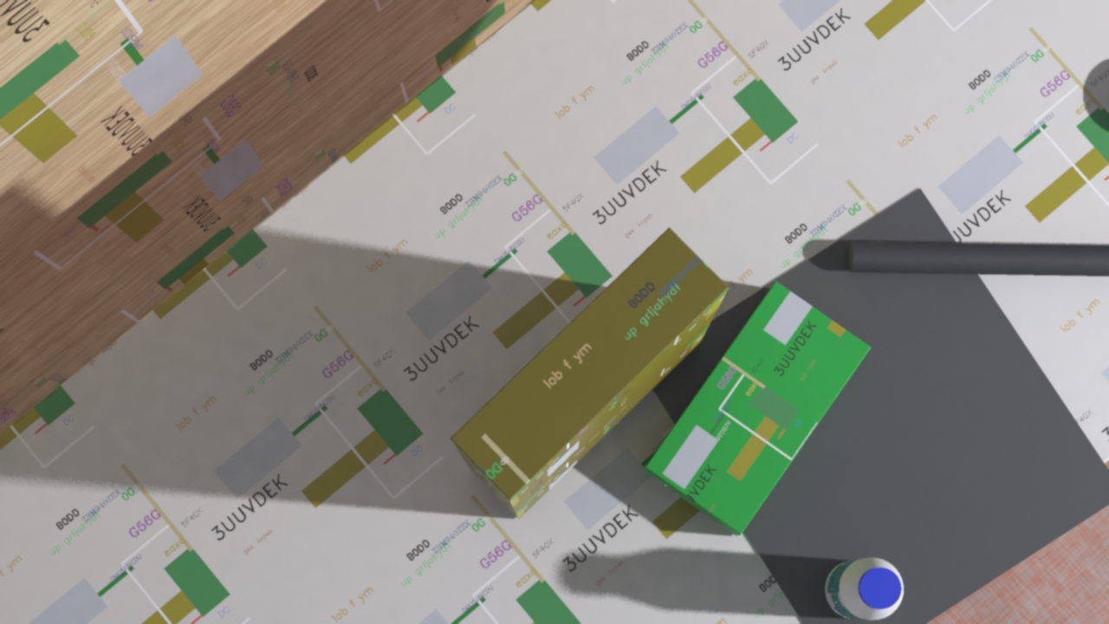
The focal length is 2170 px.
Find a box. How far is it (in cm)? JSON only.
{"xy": [756, 409], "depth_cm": 168.8}
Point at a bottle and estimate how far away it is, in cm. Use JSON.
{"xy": [864, 588], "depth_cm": 156.6}
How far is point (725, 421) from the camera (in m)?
1.687
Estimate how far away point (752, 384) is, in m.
1.690
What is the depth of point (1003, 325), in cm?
173.6
